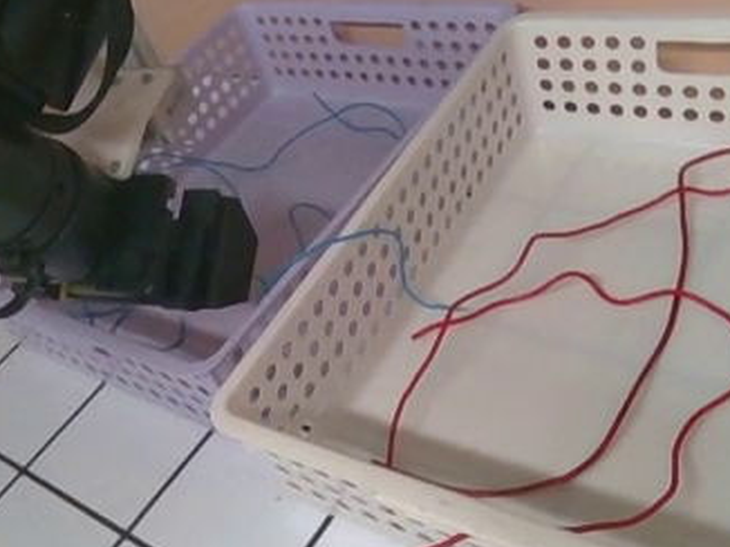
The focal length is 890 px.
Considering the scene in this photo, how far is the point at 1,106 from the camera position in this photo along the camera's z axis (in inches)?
13.24

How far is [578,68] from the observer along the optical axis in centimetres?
56.5

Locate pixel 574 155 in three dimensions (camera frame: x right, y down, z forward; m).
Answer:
(0.132, -0.074, 0.579)

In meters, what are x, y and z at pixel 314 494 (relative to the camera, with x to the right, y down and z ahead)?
(-0.024, 0.106, 0.421)

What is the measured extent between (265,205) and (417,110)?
0.443 feet

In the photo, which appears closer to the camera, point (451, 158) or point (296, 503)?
point (296, 503)

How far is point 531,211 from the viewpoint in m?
0.553

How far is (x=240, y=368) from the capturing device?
16.15 inches

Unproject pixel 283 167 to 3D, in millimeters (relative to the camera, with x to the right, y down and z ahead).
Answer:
(-63, -80, 673)

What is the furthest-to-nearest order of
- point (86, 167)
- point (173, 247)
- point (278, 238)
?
point (278, 238)
point (173, 247)
point (86, 167)

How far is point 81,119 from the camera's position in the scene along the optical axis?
0.384 m

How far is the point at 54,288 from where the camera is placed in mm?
413

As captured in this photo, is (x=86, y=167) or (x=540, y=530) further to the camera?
(x=86, y=167)

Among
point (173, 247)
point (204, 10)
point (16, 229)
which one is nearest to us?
point (16, 229)

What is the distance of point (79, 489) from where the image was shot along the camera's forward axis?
0.493 metres

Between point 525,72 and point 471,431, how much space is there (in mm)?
254

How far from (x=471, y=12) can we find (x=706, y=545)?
372 millimetres

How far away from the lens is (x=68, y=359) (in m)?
0.554

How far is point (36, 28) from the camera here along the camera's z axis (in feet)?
1.100

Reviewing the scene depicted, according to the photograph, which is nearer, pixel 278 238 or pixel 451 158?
pixel 451 158

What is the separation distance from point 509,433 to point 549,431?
0.019 m

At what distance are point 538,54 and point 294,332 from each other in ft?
0.853

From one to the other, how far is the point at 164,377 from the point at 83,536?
0.329 feet
